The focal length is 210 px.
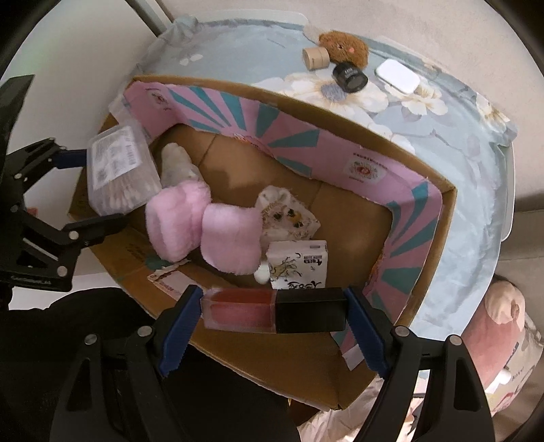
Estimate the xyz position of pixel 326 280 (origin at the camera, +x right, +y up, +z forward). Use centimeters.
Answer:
(5.7, -5.1, 20.2)

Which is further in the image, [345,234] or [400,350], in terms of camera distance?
[345,234]

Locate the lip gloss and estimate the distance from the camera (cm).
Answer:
[275, 309], 10.2 cm

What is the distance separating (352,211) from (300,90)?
154 mm

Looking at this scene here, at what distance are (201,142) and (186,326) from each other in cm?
22.2

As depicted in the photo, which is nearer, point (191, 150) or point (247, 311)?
point (247, 311)

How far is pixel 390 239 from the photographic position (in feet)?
0.57

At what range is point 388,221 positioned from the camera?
0.18 m

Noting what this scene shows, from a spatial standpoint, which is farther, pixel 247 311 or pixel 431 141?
pixel 431 141

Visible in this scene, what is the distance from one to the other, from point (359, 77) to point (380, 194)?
0.456ft

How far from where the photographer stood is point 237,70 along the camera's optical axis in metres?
0.23

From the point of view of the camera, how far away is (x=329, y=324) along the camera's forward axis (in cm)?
10.1

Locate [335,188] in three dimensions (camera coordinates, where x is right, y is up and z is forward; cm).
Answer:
(6.5, 4.1, 20.0)

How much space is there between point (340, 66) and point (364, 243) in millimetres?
203

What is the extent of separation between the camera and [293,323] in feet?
0.34

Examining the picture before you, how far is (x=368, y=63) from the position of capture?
0.592ft

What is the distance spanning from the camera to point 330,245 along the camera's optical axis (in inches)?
7.95

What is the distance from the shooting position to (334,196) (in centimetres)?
20.1
